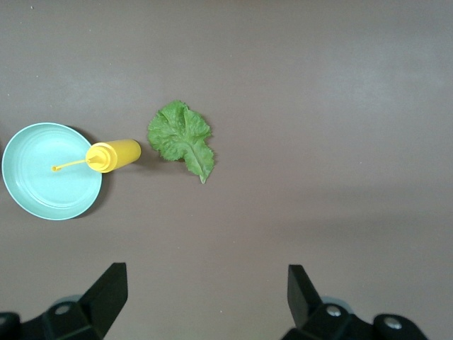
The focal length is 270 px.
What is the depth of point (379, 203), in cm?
57.9
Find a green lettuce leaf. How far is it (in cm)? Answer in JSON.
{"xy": [178, 130], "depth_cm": 54.6}
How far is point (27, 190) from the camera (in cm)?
56.4
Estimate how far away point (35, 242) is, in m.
0.59
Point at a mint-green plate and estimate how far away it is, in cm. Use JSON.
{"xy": [60, 195], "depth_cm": 57.0}
